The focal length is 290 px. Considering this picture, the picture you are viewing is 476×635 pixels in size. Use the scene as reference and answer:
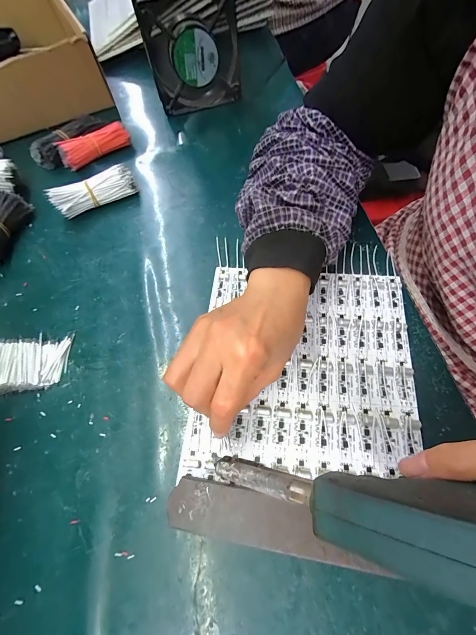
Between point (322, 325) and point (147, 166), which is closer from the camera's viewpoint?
point (322, 325)

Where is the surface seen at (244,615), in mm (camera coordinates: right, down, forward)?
(5, 203, 180)

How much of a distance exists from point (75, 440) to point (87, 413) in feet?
0.077

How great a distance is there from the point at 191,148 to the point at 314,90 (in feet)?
0.661

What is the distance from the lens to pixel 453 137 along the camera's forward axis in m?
0.212

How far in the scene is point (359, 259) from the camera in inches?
12.49

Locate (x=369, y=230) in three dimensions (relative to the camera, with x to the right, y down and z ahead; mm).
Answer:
(156, -98, 336)

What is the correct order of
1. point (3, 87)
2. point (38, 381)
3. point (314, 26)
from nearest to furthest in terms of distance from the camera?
1. point (38, 381)
2. point (3, 87)
3. point (314, 26)

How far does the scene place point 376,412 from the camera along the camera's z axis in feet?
0.774

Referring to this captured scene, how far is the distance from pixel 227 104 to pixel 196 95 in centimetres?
4.9

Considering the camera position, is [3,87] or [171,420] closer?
[171,420]

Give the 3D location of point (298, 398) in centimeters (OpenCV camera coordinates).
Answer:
(5.5, 7.4, 24.9)

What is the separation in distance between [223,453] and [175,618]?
10.8 cm

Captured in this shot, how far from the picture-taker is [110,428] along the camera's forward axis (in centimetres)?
25.5

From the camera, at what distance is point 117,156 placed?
1.476 ft

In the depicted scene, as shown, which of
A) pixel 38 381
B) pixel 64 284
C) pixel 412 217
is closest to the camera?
pixel 38 381

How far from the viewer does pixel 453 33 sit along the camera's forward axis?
189 mm

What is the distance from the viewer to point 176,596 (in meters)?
0.189

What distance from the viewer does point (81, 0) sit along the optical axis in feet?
2.336

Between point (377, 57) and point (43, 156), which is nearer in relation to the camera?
point (377, 57)

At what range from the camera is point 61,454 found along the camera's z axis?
0.813 ft

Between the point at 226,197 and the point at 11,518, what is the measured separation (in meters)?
0.380

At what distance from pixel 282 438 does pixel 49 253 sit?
33.6 cm
